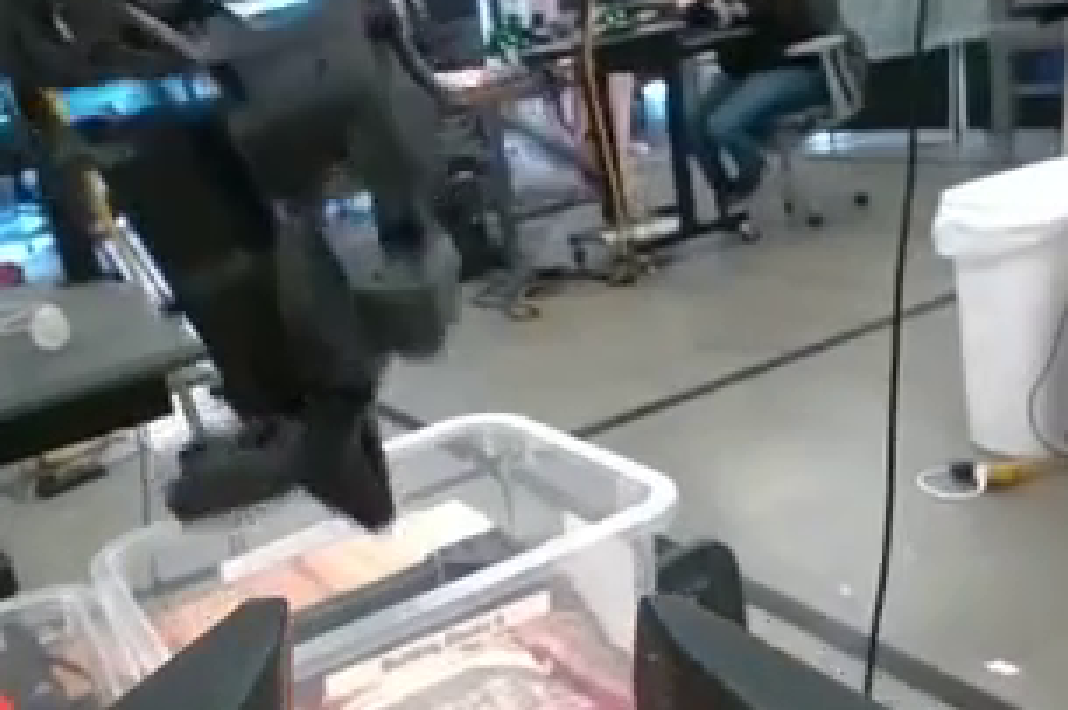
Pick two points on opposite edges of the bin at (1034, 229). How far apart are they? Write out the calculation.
True size ~ 64.5 cm
Edge pixels: (1046, 162), (1046, 452)
Size in the image = 452 - 162 = 290 px
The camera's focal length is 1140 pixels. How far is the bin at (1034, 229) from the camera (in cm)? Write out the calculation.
Distance = focal length * true size / size in the image = 1140 * 64.5 / 290 = 253.6 cm
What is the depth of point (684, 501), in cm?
269.2
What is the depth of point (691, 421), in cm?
314.0
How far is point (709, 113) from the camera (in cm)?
456.8
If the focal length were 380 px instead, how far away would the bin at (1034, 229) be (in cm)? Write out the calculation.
Distance = focal length * true size / size in the image = 380 * 64.5 / 290 = 84.5 cm
